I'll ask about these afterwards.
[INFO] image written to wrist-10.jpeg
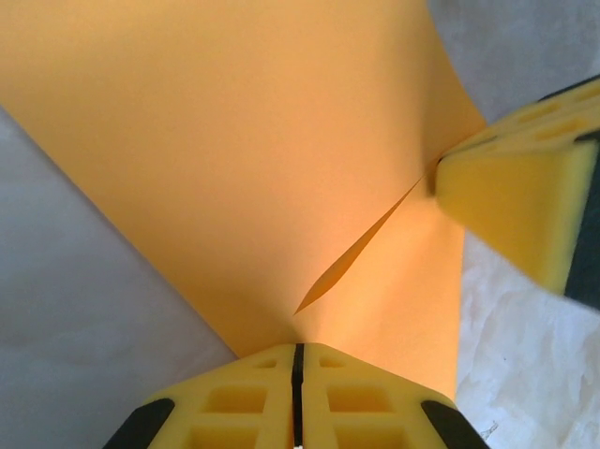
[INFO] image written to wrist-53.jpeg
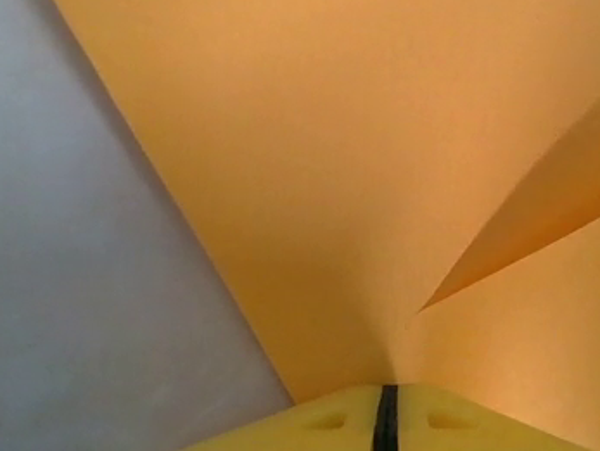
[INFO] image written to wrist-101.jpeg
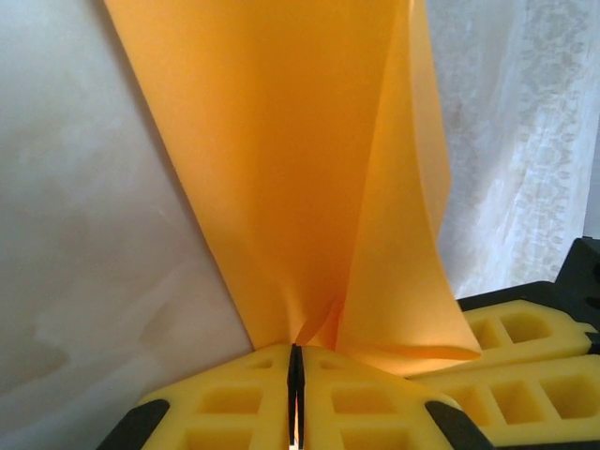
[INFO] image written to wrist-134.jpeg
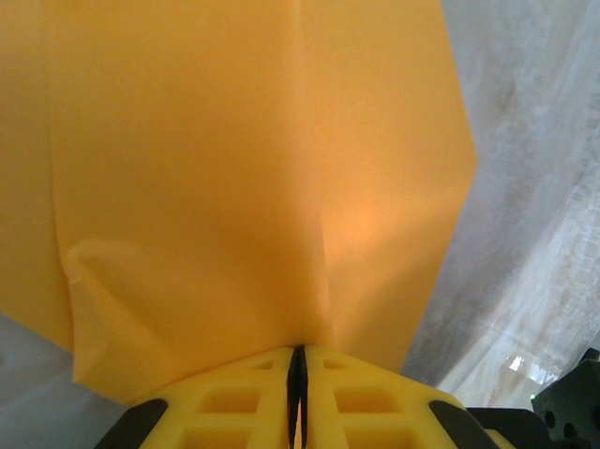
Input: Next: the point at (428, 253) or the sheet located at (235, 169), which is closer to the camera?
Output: the sheet located at (235, 169)
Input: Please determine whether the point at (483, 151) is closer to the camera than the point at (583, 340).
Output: yes
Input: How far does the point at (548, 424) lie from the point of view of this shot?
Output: 12.9 cm
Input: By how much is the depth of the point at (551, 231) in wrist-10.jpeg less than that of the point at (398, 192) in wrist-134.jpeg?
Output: 2.6 cm
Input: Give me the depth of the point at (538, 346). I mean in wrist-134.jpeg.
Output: 26.4 cm
